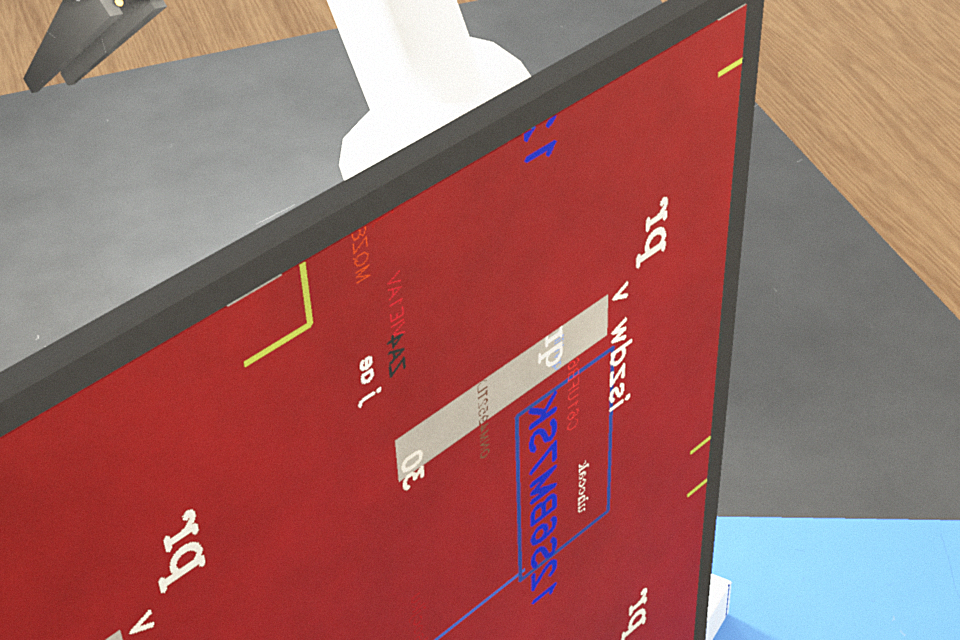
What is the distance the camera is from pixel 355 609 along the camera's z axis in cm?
44.0

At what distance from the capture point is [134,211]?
45.78 inches

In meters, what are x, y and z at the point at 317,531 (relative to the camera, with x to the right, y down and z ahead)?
(-0.042, 0.055, 0.411)

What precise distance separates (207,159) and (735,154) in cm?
78.9

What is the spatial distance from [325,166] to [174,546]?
0.846m

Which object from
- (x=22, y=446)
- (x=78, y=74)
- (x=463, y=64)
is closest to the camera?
(x=22, y=446)

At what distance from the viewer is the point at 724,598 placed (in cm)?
83.8

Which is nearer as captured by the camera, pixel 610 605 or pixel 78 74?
pixel 610 605

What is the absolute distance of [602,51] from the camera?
41.1cm

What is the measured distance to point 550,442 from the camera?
0.476 m

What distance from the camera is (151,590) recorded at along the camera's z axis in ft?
1.226

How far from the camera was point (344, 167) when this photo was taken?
943 mm

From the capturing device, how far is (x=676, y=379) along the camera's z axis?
1.694ft

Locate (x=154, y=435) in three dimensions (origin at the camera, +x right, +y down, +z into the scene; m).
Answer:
(-0.072, 0.025, 0.351)

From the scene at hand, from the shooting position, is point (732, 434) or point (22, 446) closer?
point (22, 446)

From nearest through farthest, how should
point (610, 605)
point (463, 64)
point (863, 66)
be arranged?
point (610, 605) < point (463, 64) < point (863, 66)

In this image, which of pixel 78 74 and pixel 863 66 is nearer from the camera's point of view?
pixel 78 74

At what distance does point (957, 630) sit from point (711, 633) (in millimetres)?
131

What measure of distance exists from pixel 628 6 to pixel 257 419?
106.0 centimetres

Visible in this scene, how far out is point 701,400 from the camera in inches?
21.10

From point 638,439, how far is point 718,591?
1.125 feet

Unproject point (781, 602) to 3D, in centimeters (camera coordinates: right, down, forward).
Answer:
(16.3, 15.3, 86.1)

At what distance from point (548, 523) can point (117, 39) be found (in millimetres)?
669
